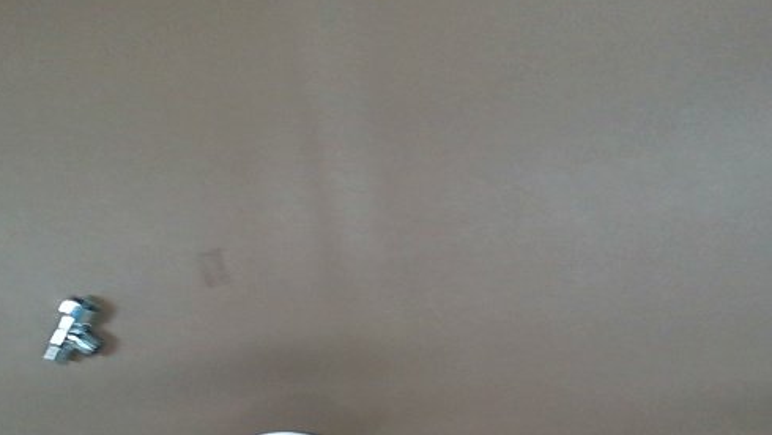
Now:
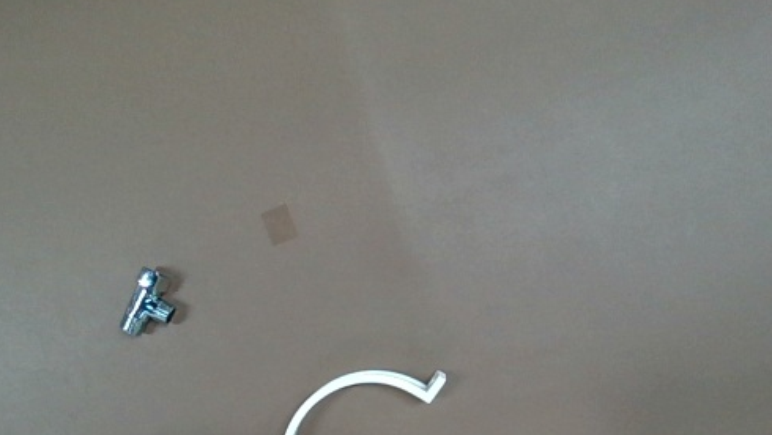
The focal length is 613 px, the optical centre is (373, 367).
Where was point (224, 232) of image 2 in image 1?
[158, 269]
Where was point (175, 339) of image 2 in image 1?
[99, 372]
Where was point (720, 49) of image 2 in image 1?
[726, 132]
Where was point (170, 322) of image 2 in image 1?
[97, 354]
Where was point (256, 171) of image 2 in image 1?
[196, 208]
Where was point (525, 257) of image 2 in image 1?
[472, 337]
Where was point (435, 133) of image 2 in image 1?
[391, 190]
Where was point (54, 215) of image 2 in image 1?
out of view
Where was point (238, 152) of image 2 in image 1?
[180, 186]
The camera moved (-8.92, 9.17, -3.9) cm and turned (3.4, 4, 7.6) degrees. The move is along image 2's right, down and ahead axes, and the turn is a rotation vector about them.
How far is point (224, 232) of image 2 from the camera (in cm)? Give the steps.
Same point in image 1: (158, 269)
Lens distortion: small
With the camera's turn undone = (158, 269) rotated by (-3.4, -4, -7.6) degrees = (101, 336)
Disparity in x = 101 - 224 = -123 px
Pixels from centre = 101 - 373 = -272 px
Depth = (focal length · move right - pixels from centre · move ahead) / disparity = (613 · (-8.92) - (-272) · (-3.9)) / (-123) = (-5467.96 - 1060.8) / (-123) = -6528.76 / (-123) = 53.1 cm
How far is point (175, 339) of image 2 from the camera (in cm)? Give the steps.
Same point in image 1: (99, 372)
Lens distortion: small
With the camera's turn undone = (99, 372) rotated by (-3.4, -4, -7.6) degrees = (50, 450)
Disparity in x = 50 - 175 = -125 px
Pixels from centre = 50 - 373 = -323 px
Depth = (focal length · move right - pixels from centre · move ahead) / disparity = (613 · (-8.92) - (-323) · (-3.9)) / (-125) = (-5467.96 - 1259.7) / (-125) = -6727.66 / (-125) = 53.8 cm
